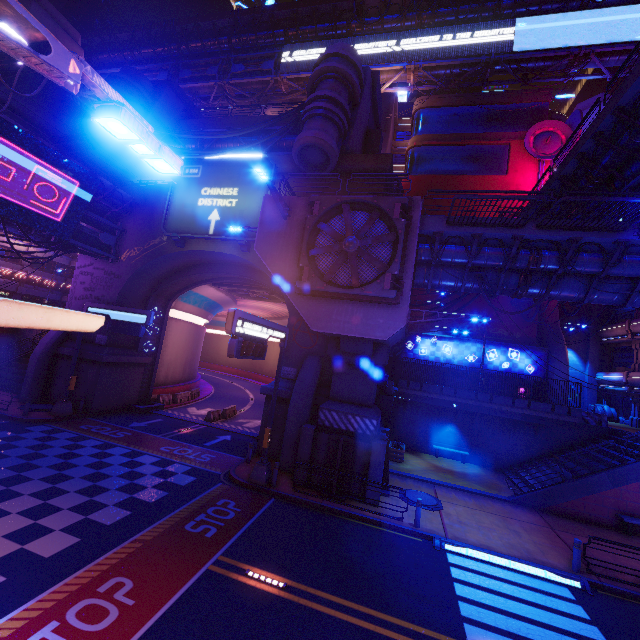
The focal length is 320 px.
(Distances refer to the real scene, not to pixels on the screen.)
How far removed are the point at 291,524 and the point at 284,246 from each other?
11351 mm

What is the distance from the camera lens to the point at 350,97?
19797 mm

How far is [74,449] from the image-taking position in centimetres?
1562

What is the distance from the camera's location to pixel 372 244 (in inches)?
517

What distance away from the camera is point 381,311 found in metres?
13.2

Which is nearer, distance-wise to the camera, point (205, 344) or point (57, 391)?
point (57, 391)

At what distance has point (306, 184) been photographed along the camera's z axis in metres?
20.6

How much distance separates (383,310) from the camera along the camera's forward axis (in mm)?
13156

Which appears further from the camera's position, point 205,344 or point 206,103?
point 205,344

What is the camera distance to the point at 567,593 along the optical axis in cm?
1036

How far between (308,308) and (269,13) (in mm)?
45035

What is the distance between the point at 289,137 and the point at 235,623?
24.3 metres

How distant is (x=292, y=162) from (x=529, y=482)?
24.7 metres

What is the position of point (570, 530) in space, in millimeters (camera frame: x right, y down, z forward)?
(11577, 9728, 14789)

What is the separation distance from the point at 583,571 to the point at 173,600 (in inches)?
539

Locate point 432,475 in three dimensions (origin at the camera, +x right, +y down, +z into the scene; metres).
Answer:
(6.80, 9.40, 19.34)

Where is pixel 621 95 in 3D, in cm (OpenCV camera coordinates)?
(1245, -927, 1322)

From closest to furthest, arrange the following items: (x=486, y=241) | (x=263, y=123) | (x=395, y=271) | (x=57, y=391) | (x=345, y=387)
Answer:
(x=395, y=271)
(x=486, y=241)
(x=345, y=387)
(x=263, y=123)
(x=57, y=391)

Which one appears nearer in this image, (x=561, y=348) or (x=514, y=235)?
(x=514, y=235)

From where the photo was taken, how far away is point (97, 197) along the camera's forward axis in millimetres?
21406

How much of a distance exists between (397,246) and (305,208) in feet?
15.7

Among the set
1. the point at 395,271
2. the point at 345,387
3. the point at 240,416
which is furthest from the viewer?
the point at 240,416

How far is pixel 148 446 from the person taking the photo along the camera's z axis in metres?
17.6
